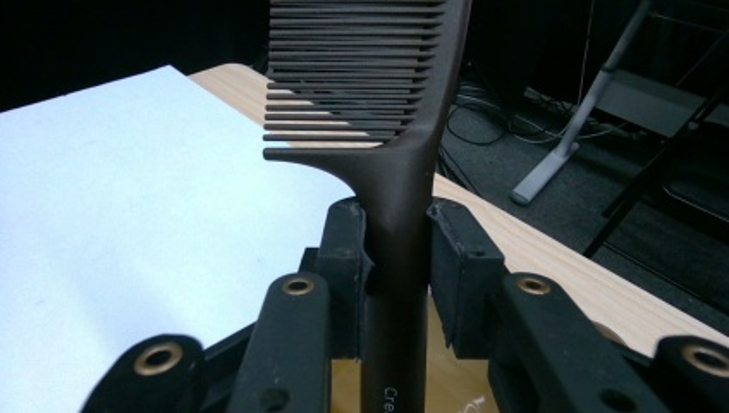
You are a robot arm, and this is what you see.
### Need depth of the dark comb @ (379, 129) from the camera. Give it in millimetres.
91 millimetres.

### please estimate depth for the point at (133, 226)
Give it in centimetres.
28.8 centimetres.

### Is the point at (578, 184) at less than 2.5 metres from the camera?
Yes.

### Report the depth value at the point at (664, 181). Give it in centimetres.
79.0 centimetres.

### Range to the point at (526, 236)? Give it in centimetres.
34.1 centimetres.

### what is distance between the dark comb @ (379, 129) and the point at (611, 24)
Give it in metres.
1.547 metres.

